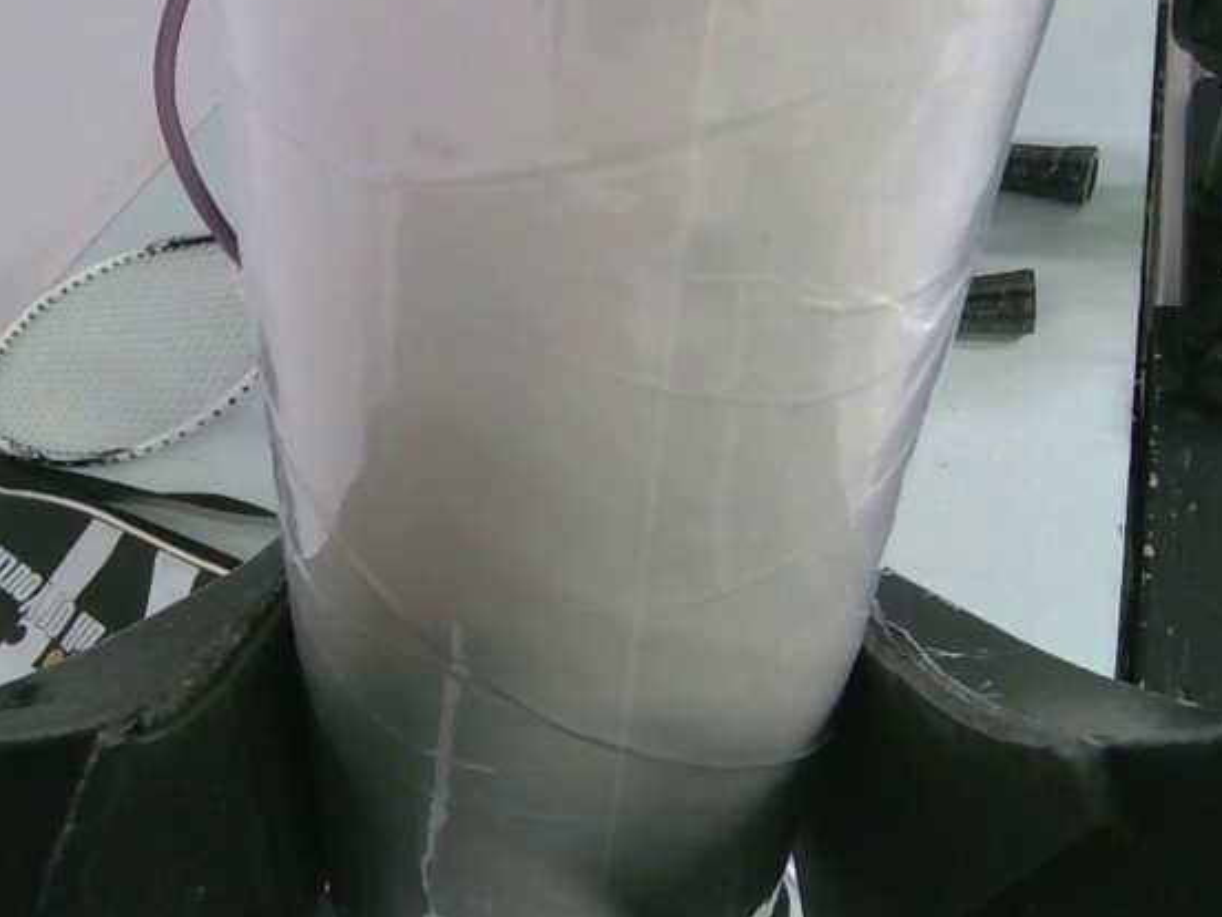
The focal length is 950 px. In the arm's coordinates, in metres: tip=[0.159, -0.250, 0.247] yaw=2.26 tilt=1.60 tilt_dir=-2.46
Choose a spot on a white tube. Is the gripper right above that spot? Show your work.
White tube: at (616, 302)
Where the gripper would land: (759, 885)
Error right in the picture ≈ 0.025 m (measured parallel to the ground, though from here the point appears left of the landing spot)
Error up in the picture ≈ -0.042 m (measured parallel to the ground, though from here the point appears above the landing spot)
Picture right, in the arm's axes = (cos(yaw), sin(yaw)) = (cos(2.26), sin(2.26)) = (-0.636, 0.772)
Picture up, in the arm's axes = (-sin(yaw), cos(yaw)) = (-0.772, -0.636)
Move = error right × picture right + error up × picture up = 0.025 × (-0.636, 0.772) + (-0.042) × (-0.772, -0.636) = (0.017, 0.046) m
New position = tip + move = (0.159, -0.250) + (0.017, 0.046) = (0.176, -0.204) m
Length of the move = √(0.017² + 0.046²) = 0.049 m
Lined up (within 0.02 m)? 0.049 ≥ 0.02, so no
